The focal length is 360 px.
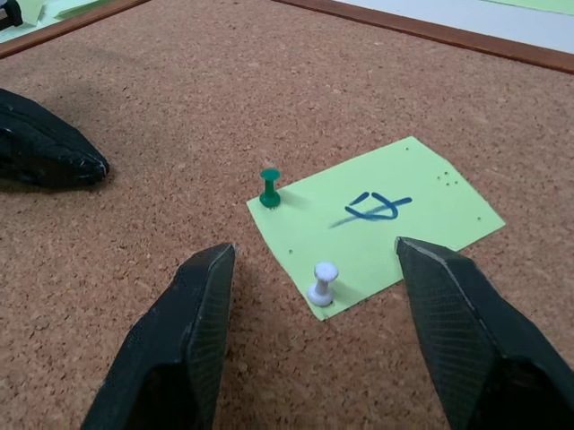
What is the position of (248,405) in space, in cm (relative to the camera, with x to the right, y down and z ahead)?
(-0.8, 4.6, 8.6)

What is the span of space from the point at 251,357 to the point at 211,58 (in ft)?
0.570

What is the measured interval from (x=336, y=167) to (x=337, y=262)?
4.4cm

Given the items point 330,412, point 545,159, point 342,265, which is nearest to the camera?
point 330,412

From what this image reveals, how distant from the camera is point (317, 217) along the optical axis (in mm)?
123

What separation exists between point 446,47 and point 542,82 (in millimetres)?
54

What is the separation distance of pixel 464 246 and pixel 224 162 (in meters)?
0.093

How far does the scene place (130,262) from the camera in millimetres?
115

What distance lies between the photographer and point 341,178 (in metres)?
0.135

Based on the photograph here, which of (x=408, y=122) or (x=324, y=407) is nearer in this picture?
(x=324, y=407)

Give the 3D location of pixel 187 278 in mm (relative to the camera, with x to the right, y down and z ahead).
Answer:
(-23, 14, 84)

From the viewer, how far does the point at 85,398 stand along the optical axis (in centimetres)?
8.8

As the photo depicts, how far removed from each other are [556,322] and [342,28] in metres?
0.199

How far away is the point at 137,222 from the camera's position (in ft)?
0.412

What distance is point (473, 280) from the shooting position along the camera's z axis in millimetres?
78

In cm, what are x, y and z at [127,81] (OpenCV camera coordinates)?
(-8.5, -7.5, 19.2)

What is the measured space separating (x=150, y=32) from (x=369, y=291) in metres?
0.225

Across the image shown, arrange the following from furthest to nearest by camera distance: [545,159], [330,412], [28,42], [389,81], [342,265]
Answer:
[28,42], [389,81], [545,159], [342,265], [330,412]

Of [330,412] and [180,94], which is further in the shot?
[180,94]

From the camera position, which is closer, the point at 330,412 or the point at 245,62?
the point at 330,412

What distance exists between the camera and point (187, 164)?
145 millimetres

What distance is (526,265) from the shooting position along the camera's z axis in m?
0.106

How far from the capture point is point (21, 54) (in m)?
0.222
